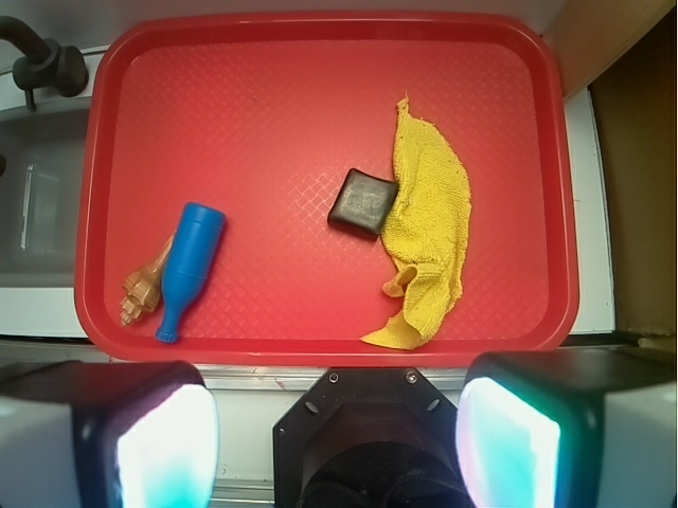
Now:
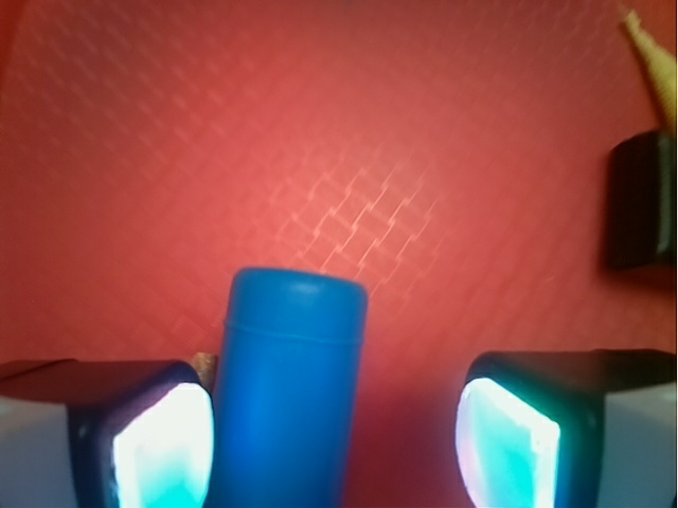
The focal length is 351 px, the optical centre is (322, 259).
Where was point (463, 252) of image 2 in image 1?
[275, 213]
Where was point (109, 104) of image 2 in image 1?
[156, 139]
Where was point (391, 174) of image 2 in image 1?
[254, 179]
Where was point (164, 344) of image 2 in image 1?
[162, 229]
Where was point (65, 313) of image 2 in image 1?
[131, 214]
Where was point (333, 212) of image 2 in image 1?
[229, 191]
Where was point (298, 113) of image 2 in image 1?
[224, 151]
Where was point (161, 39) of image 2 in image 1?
[178, 114]
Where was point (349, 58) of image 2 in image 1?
[248, 130]
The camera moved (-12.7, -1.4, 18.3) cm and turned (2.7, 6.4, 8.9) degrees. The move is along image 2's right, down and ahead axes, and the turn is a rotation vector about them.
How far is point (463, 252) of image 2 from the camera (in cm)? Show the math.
Same point in image 1: (275, 213)
Lens distortion: small
Corrected for the turn = (275, 213) rotated by (-2.7, -6.4, -8.9) degrees = (229, 240)
Disparity in x = 229 - 463 = -234 px
Pixels from centre = 229 - 322 = -93 px
Depth = (focal length · move right - pixels from centre · move ahead) / disparity = (351 · (-12.7) - (-93) · 18.3) / (-234) = (-4457.7 - (-1701.9)) / (-234) = -2755.8 / (-234) = 11.8 cm
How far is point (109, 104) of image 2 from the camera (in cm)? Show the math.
Same point in image 1: (156, 139)
Lens distortion: too large to triangulate
Estimated depth ≈ 11.8 cm
